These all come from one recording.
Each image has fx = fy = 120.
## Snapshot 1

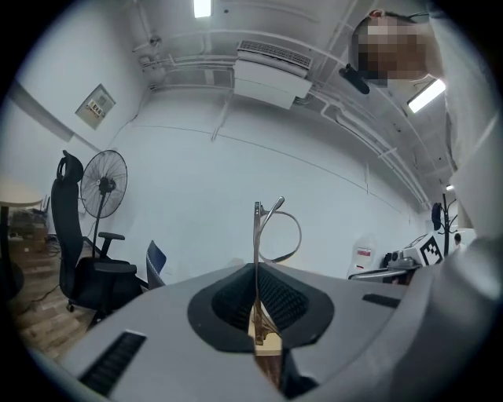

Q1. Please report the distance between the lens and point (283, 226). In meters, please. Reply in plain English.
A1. Point (283, 226) sits about 1.27 m away.

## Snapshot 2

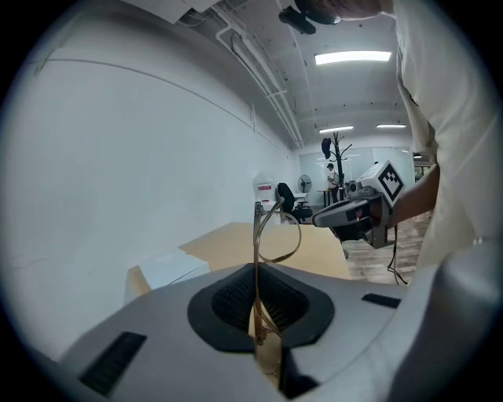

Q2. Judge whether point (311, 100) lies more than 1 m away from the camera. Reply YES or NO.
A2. YES

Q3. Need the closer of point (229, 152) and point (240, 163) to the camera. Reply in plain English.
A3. Point (229, 152) sits closer.

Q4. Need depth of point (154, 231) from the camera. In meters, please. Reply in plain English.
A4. The camera is 0.61 m from point (154, 231).

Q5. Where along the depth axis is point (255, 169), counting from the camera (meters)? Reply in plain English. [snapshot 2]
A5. Looks like 1.81 m.

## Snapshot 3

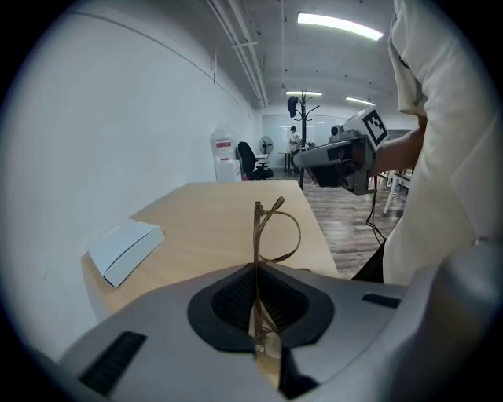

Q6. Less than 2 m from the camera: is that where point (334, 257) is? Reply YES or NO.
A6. YES

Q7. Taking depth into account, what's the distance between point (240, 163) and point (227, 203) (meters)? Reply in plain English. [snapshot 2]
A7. 0.58 m or so.

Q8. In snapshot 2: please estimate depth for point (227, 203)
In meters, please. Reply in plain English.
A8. It's about 1.25 m away.

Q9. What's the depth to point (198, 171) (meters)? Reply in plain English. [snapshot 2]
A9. Point (198, 171) sits about 0.94 m away.

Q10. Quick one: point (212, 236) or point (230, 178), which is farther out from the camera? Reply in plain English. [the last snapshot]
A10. The farther one is point (230, 178).

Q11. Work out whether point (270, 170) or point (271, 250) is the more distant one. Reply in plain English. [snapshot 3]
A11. I'd go with point (270, 170).

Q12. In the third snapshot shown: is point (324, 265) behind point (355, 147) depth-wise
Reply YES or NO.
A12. YES

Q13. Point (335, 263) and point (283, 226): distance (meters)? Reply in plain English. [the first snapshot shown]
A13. Straight line: 0.92 m.

